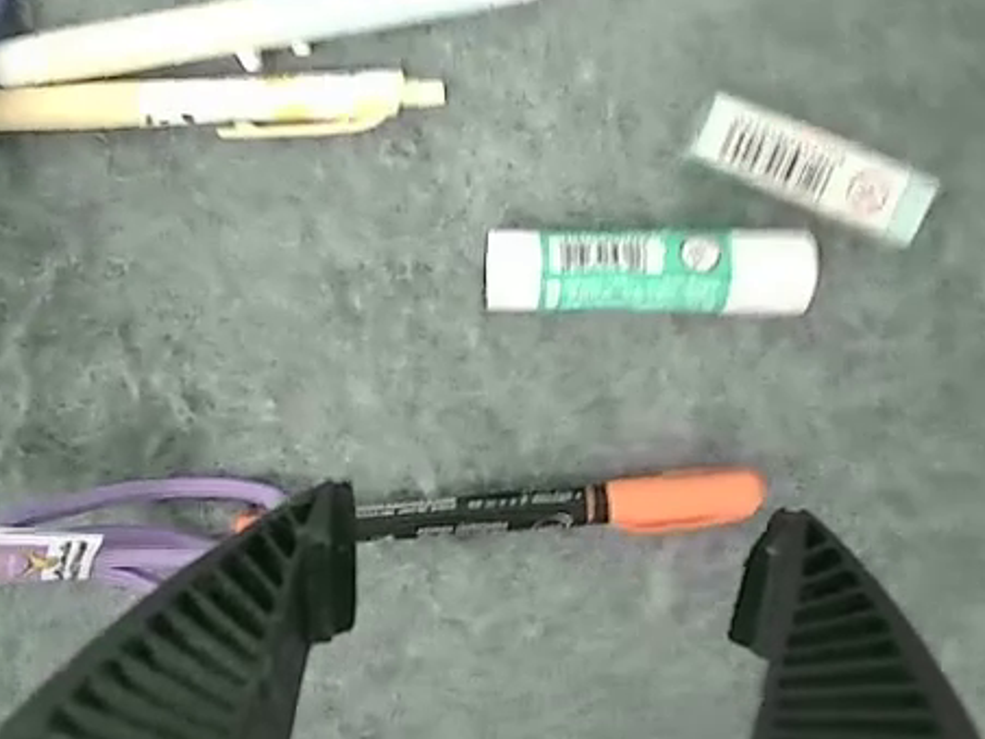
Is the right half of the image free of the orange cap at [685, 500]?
no
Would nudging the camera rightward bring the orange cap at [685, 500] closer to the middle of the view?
yes
